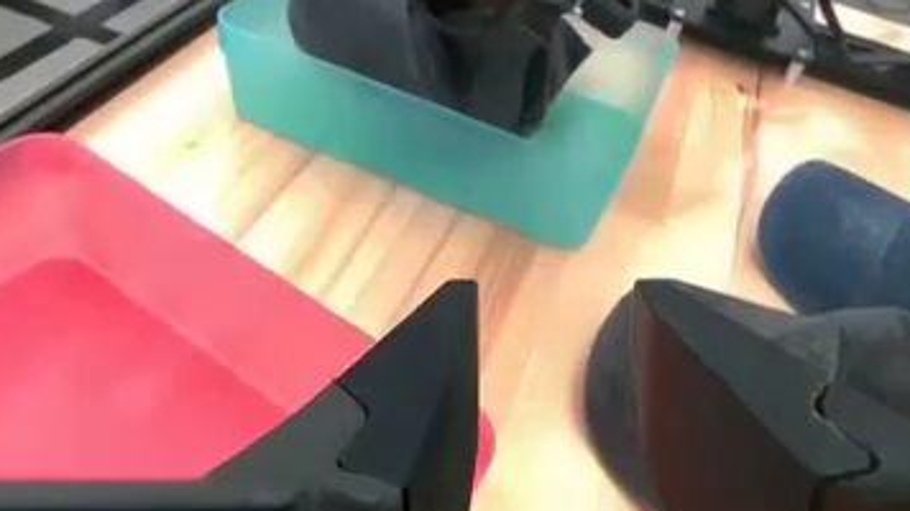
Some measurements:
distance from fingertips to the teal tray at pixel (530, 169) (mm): 345
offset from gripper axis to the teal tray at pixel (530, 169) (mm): 13 right / 95 down
